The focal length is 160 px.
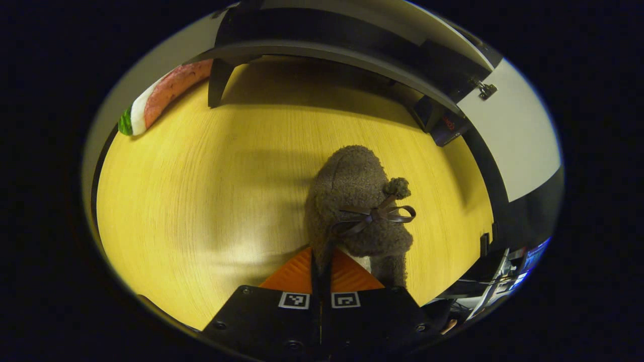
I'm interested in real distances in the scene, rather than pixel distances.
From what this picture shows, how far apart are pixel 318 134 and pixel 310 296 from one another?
0.698 feet

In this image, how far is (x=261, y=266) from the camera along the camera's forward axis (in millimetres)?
131

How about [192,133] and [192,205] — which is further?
[192,133]

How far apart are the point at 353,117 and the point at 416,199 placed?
0.633 feet

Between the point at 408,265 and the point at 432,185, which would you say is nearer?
the point at 408,265

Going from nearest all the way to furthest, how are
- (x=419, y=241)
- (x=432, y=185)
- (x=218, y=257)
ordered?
1. (x=218, y=257)
2. (x=419, y=241)
3. (x=432, y=185)

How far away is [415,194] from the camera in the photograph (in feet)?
0.751

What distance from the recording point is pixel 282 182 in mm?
174

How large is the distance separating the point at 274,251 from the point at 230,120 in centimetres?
20.3

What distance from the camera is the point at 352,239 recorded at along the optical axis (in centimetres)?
11.3

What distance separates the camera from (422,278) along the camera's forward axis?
17.1cm

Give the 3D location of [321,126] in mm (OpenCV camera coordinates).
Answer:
(0, -97, 227)

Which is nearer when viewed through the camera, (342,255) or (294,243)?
(342,255)

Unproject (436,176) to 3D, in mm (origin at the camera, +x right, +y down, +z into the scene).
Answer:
(238, -18, 271)

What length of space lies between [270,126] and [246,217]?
139mm

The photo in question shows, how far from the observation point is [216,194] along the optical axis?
0.478 ft

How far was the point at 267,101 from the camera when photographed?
0.725ft

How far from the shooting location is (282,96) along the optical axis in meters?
0.235

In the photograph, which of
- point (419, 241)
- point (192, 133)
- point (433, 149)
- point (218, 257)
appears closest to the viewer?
point (218, 257)

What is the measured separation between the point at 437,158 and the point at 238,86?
0.459m

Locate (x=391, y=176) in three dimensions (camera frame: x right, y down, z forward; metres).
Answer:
(0.107, -0.013, 0.228)

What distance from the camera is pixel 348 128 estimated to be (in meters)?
0.244

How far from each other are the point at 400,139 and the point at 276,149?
236 mm
